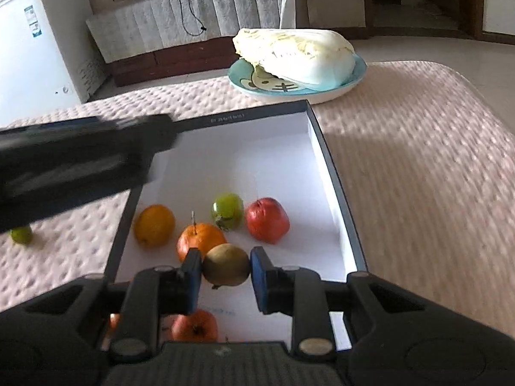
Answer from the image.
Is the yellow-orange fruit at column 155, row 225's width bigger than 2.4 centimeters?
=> Yes
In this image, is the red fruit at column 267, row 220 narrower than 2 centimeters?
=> No
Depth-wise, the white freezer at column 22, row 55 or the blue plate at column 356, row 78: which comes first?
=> blue plate
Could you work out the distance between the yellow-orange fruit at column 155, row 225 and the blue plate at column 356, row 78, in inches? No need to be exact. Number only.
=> 12
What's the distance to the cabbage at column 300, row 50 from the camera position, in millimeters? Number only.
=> 381
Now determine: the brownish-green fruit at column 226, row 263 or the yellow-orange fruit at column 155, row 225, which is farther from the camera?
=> yellow-orange fruit
